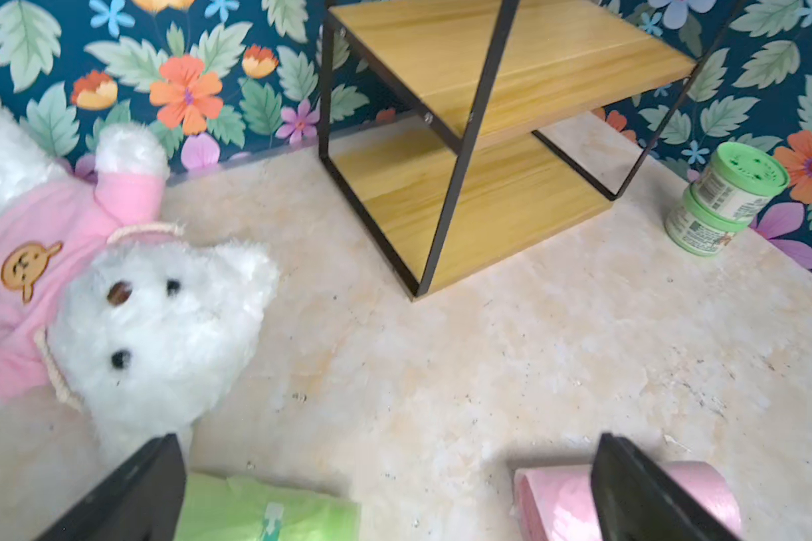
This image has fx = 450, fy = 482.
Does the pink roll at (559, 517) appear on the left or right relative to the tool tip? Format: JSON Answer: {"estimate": "right"}
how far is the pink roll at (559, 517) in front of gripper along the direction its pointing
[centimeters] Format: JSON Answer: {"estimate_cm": 10.0}
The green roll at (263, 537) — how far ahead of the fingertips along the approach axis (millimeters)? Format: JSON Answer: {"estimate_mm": 79}
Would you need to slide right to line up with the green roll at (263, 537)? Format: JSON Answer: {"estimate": false}
